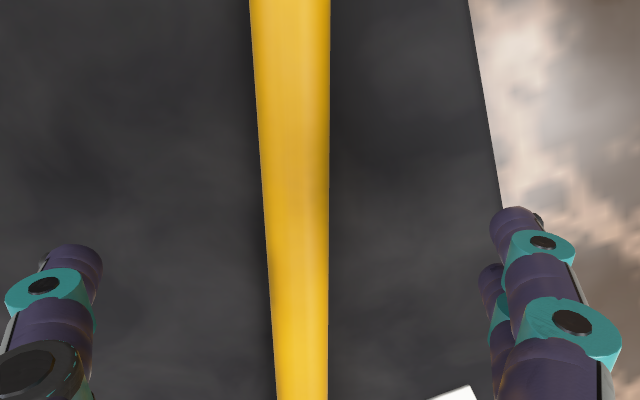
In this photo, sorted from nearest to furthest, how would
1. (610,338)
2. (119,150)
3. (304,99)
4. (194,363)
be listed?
1. (610,338)
2. (304,99)
3. (119,150)
4. (194,363)

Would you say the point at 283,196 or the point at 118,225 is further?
the point at 118,225

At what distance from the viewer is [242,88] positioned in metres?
0.127

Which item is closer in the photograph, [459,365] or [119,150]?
[119,150]

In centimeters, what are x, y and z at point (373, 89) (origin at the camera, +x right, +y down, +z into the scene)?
(1.8, -3.6, 12.9)

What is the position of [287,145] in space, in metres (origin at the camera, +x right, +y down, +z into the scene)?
(-0.009, -0.016, 0.114)

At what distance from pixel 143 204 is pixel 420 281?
0.369ft

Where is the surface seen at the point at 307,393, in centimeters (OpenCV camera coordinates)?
(-0.5, 7.8, 15.8)

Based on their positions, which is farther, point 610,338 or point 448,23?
point 448,23

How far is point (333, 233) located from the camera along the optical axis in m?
0.152

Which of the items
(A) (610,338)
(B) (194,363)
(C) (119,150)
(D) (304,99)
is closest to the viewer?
(A) (610,338)

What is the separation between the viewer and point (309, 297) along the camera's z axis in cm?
13.8

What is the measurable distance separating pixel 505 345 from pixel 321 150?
0.231ft

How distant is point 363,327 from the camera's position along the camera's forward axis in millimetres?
173

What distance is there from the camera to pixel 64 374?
0.227 ft

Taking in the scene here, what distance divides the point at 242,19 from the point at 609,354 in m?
0.119

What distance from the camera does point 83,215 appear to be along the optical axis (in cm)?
14.4

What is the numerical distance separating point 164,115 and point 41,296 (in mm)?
65

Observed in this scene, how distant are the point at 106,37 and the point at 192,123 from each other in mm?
35

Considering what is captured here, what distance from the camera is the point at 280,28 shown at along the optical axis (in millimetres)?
101

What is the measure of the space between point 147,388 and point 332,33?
17.4cm

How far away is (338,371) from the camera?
184 millimetres

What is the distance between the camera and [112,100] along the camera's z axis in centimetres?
12.7
